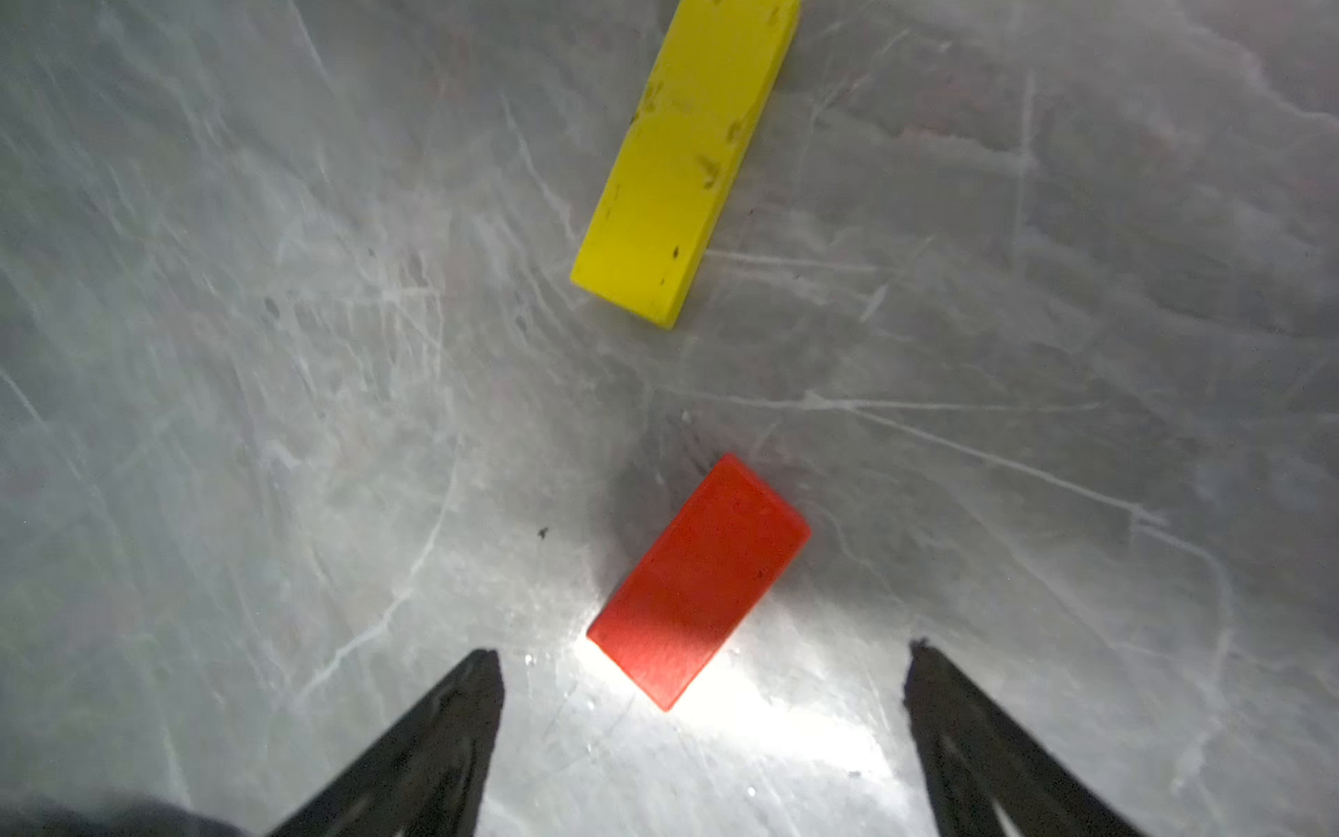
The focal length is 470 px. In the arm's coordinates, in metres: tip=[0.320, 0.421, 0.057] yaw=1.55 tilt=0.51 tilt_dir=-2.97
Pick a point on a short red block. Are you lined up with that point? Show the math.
Short red block: at (699, 581)
Where the gripper would land: (696, 626)
Error right in the image ~ 0.000 m
Error up in the image ~ 0.011 m
Image right, in the arm's axes = (cos(yaw), sin(yaw)) = (cos(1.55), sin(1.55)) = (0.021, 1.000)
Image up, in the arm's axes = (-sin(yaw), cos(yaw)) = (-1.000, 0.021)
Move = error right * image right + error up * image up = 0.000 * (0.021, 1.000) + 0.011 * (-1.000, 0.021) = (-0.011, 0.000) m
Target = tip + move = (0.320, 0.421) + (-0.011, 0.000) = (0.309, 0.421) m
Distance to move = sqrt((-0.011)**2 + 0.000**2) = 0.011 m
Lined up (within 0.02 m)? 0.011 < 0.02, so yes
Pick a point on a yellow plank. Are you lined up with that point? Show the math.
Yellow plank: at (684, 155)
Where the gripper would land: (696, 626)
Error right in the image ~ -0.004 m
Error up in the image ~ 0.114 m
Image right, in the arm's axes = (cos(yaw), sin(yaw)) = (cos(1.55), sin(1.55)) = (0.021, 1.000)
Image up, in the arm's axes = (-sin(yaw), cos(yaw)) = (-1.000, 0.021)
Move = error right * image right + error up * image up = -0.004 * (0.021, 1.000) + 0.114 * (-1.000, 0.021) = (-0.114, -0.002) m
Target = tip + move = (0.320, 0.421) + (-0.114, -0.002) = (0.206, 0.419) m
Distance to move = sqrt((-0.114)**2 + (-0.002)**2) = 0.114 m
Lined up (within 0.02 m)? 0.114 >= 0.02, so no
